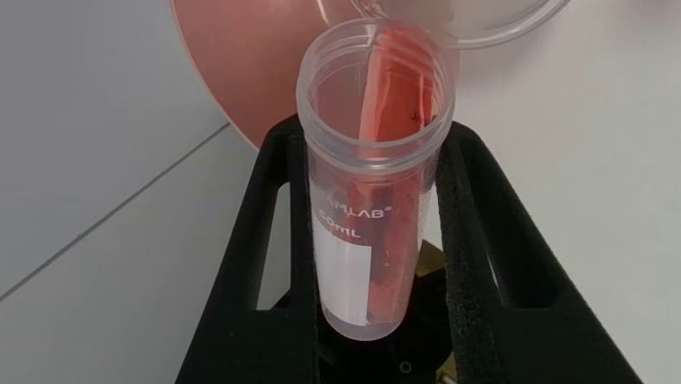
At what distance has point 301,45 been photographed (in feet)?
1.009

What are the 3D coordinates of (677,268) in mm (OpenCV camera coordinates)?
(161, 36, 275)

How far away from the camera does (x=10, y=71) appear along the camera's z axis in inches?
11.53

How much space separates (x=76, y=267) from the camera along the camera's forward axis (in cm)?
41.7

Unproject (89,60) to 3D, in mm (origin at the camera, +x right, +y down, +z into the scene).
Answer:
(-150, -78, 328)

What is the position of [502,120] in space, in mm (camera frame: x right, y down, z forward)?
(82, -36, 287)

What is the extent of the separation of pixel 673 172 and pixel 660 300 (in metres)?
0.086

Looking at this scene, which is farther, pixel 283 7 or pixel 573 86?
pixel 283 7

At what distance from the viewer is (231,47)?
303 mm

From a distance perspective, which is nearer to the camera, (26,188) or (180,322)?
(26,188)

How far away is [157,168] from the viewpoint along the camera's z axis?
0.433 m

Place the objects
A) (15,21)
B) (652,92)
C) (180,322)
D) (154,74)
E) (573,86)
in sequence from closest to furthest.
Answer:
1. (652,92)
2. (573,86)
3. (15,21)
4. (154,74)
5. (180,322)

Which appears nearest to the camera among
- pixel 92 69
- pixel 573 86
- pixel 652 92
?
pixel 652 92

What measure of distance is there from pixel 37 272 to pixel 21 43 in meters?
0.172

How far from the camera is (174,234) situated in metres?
0.502

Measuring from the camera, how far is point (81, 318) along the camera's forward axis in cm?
45.2

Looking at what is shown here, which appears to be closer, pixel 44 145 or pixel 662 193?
pixel 662 193

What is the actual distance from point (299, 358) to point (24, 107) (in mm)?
301

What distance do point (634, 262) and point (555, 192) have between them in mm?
51

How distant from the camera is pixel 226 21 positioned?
0.970ft

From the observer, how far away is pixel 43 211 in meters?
0.363

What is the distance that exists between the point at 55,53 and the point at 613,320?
34.9cm

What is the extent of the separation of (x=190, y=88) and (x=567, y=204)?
0.895 ft
